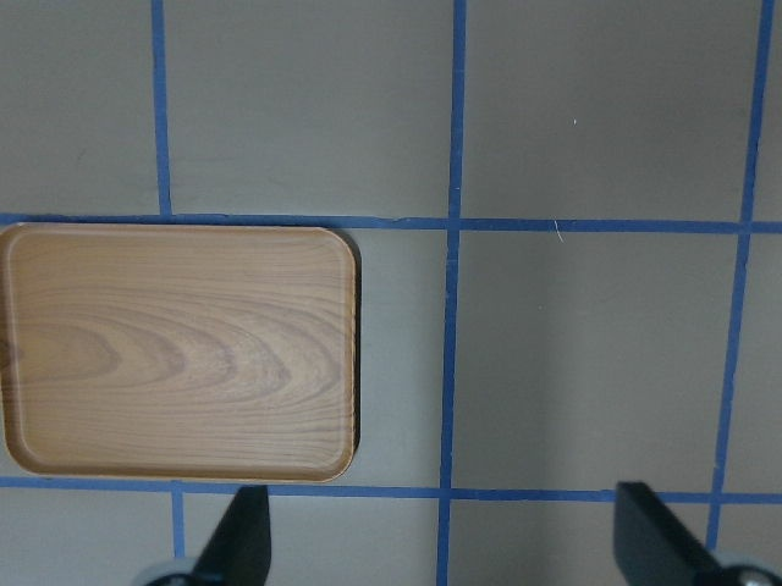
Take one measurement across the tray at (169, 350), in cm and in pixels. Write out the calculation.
Actual size ~ 22.3 cm
Opposite edges: (176, 476), (180, 226)
Size in pixels = sqrt((180 - 176)**2 + (476 - 226)**2) = 250 px
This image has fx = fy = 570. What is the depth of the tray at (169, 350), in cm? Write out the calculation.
Distance = focal length * actual size / size in pixels = 570 * 22.3 / 250 = 50.8 cm
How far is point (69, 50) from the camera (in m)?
0.46
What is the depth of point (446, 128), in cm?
46.2
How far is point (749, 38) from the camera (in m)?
0.45
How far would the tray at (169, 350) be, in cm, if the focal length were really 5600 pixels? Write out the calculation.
Distance = focal length * actual size / size in pixels = 5600 * 22.3 / 250 = 499.5 cm
